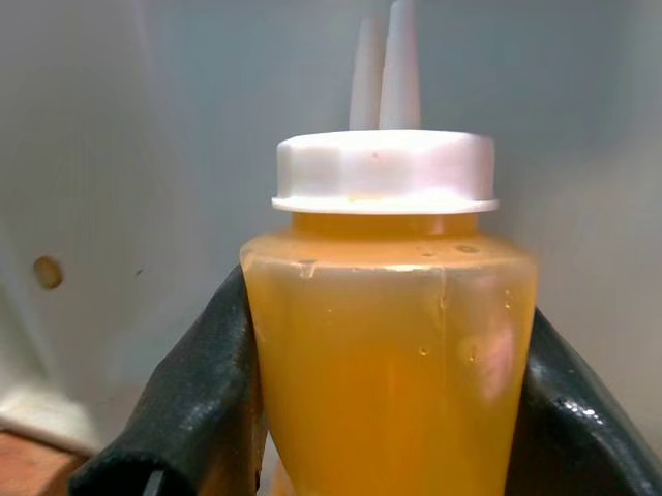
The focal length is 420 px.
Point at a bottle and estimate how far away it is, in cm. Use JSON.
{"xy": [388, 340], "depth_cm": 5.7}
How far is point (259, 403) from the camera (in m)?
0.067
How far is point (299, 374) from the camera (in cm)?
6.2
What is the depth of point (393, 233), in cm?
6.2
